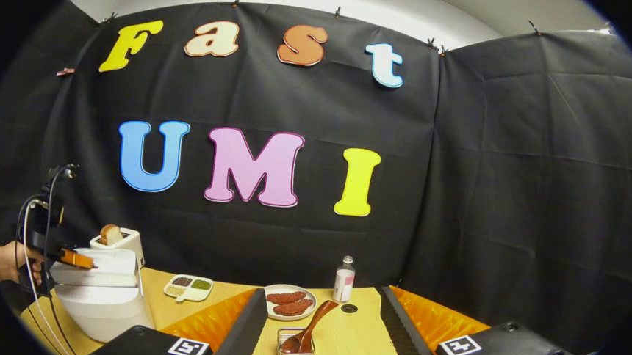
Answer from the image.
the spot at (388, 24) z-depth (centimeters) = 105.1
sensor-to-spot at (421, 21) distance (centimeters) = 110.3
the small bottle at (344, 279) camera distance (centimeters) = 67.1
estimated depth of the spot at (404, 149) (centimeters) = 100.5
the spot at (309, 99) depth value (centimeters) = 90.3
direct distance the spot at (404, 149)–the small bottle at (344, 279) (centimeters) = 68.1
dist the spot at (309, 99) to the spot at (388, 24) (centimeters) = 81.2
